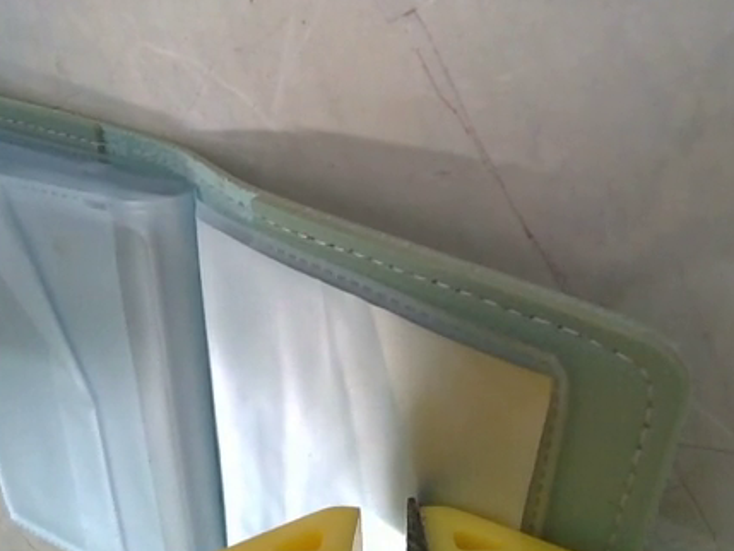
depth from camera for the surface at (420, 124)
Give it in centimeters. ~8.4 cm
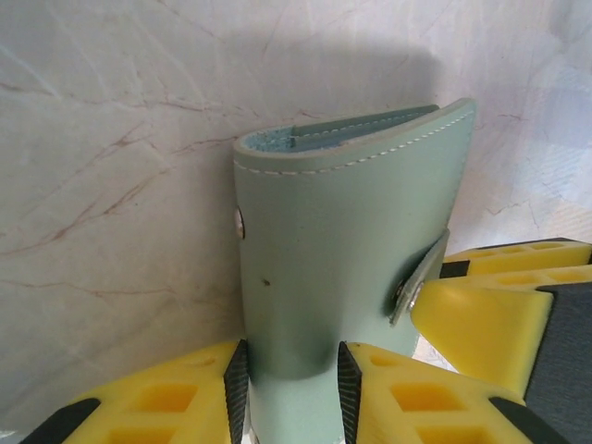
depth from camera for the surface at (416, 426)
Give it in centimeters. ~5.6 cm
